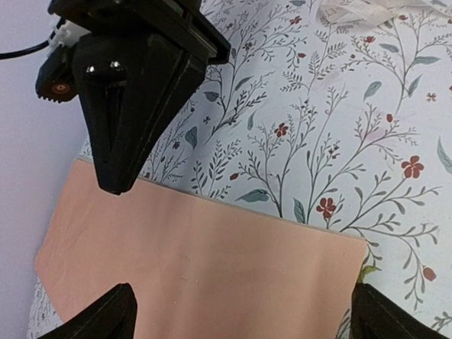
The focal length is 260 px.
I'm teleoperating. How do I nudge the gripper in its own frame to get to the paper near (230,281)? left by 0.4 in, down by 3.2 in and forward by 3.1 in
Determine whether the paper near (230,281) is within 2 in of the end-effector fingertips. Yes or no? no
